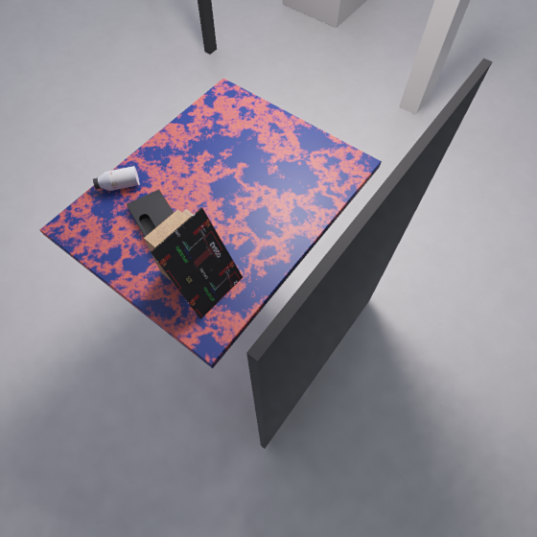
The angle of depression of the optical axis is 62°.
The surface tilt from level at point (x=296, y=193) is 0°.
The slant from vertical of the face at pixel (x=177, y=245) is 28°.
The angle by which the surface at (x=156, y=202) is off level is 0°.
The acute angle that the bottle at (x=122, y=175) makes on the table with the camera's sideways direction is 15°.
